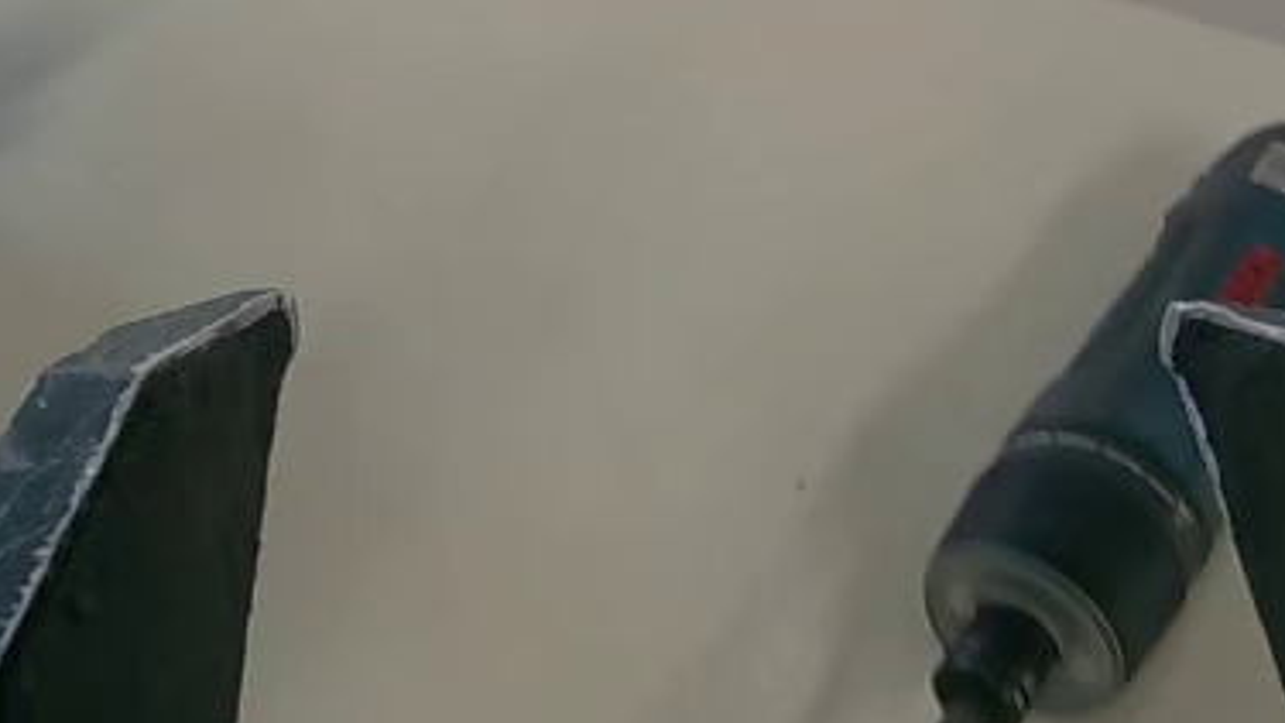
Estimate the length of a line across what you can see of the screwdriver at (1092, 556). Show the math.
Physical size ≈ 3.5 cm
Edges: (978, 480), (1177, 613)
Size in pixels = √((1177 − 978)² + (613 − 480)²) = 239 px
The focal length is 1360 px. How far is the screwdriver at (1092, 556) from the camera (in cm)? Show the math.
Depth = focal length × physical size ÷ size in pixels = 1360 × 3.5 ÷ 239 = 19.9 cm
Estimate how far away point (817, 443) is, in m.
0.257
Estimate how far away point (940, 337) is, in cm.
27.8
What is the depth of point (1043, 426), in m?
0.224
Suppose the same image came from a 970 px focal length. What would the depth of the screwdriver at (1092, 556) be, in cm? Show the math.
Depth = focal length × physical size ÷ size in pixels = 970 × 3.5 ÷ 239 = 14.2 cm
